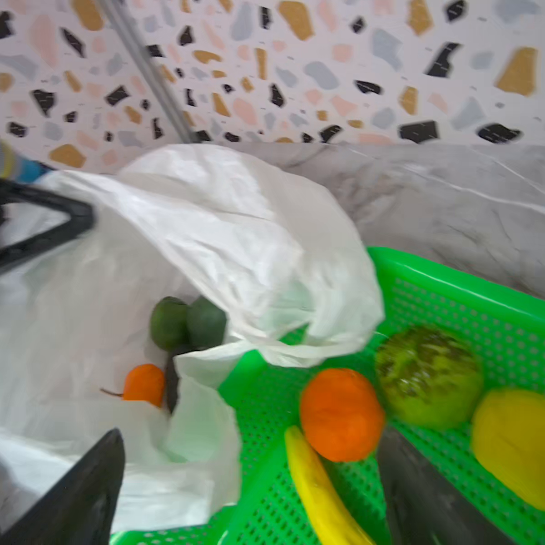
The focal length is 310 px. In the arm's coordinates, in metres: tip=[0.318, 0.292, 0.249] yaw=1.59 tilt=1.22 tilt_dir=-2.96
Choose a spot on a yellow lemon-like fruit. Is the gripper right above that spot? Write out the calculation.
Yellow lemon-like fruit: pixel (538, 445)
Going straight down, the gripper lands at: (359, 509)
Error right in the picture: about 0.125 m
Error up in the picture: about 0.023 m
Picture right, in the arm's axes = (cos(yaw), sin(yaw)) = (cos(1.59), sin(1.59)) = (-0.019, 1.000)
Picture up, in the arm's axes = (-sin(yaw), cos(yaw)) = (-1.000, -0.019)
Move = error right * picture right + error up * picture up = 0.125 * (-0.019, 1.000) + 0.023 * (-1.000, -0.019) = (-0.025, 0.125) m
Goal = tip + move = (0.318, 0.292) + (-0.025, 0.125) = (0.293, 0.417) m
Distance to move = sqrt((-0.025)^2 + 0.125^2) = 0.127 m
Lined up (within 0.02 m)? 0.127 >= 0.02, so no
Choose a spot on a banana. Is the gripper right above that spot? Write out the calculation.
Banana: pixel (335, 527)
Going straight down, the gripper lands at: (359, 509)
Error right in the picture: about -0.014 m
Error up in the picture: about -0.011 m
Picture right, in the arm's axes = (cos(yaw), sin(yaw)) = (cos(1.59), sin(1.59)) = (-0.019, 1.000)
Picture up, in the arm's axes = (-sin(yaw), cos(yaw)) = (-1.000, -0.019)
Move = error right * picture right + error up * picture up = -0.014 * (-0.019, 1.000) + (-0.011) * (-1.000, -0.019) = (0.011, -0.014) m
Goal = tip + move = (0.318, 0.292) + (0.011, -0.014) = (0.329, 0.278) m
Distance to move = sqrt(0.011^2 + (-0.014)^2) = 0.018 m
Lined up (within 0.02 m)? 0.018 < 0.02, so yes
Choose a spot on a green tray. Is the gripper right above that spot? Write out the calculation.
Green tray: pixel (544, 349)
Going straight down, the gripper lands at: (359, 509)
Error right in the picture: about 0.153 m
Error up in the picture: about 0.074 m
Picture right, in the arm's axes = (cos(yaw), sin(yaw)) = (cos(1.59), sin(1.59)) = (-0.019, 1.000)
Picture up, in the arm's axes = (-sin(yaw), cos(yaw)) = (-1.000, -0.019)
Move = error right * picture right + error up * picture up = 0.153 * (-0.019, 1.000) + 0.074 * (-1.000, -0.019) = (-0.077, 0.152) m
Goal = tip + move = (0.318, 0.292) + (-0.077, 0.152) = (0.241, 0.444) m
Distance to move = sqrt((-0.077)^2 + 0.152^2) = 0.170 m
Lined up (within 0.02 m)? 0.170 >= 0.02, so no
